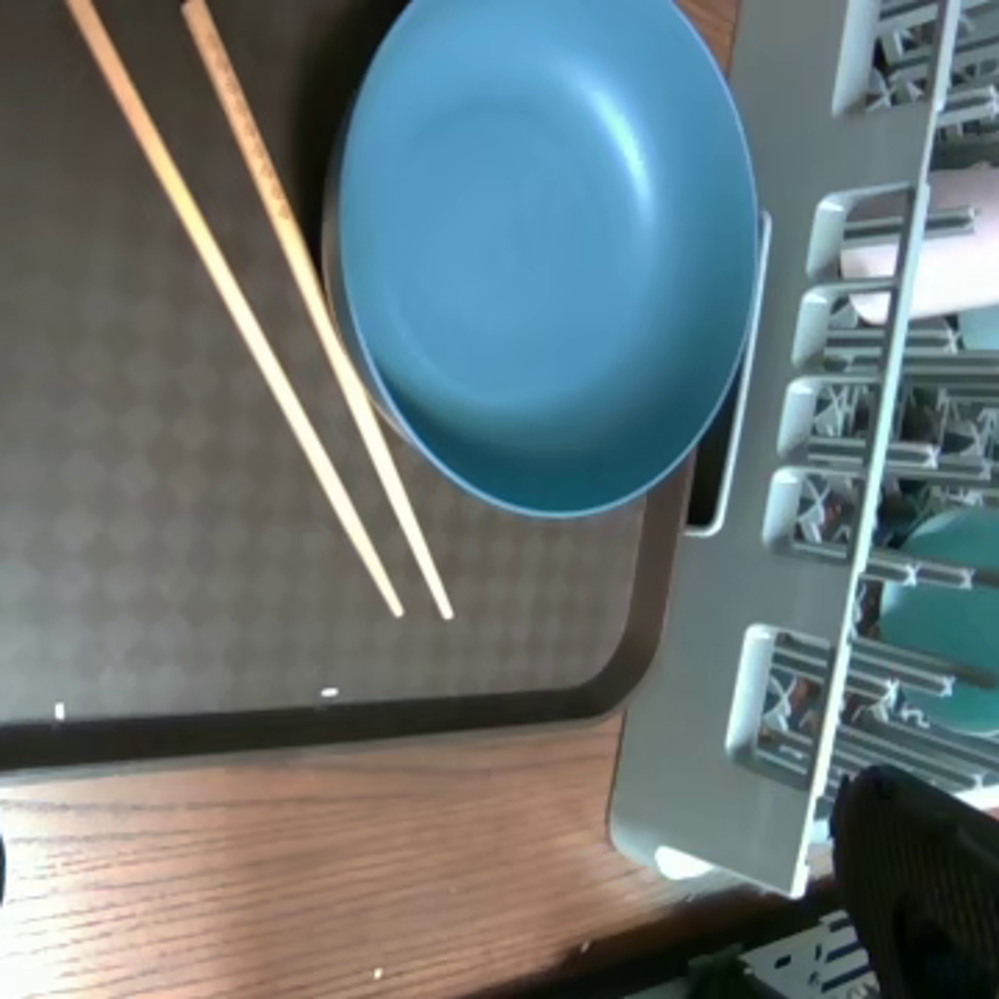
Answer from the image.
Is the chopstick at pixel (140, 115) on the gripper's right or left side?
left
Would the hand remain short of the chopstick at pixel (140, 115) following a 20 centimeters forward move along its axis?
Yes
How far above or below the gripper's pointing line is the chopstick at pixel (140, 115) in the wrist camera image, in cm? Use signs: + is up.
5.7
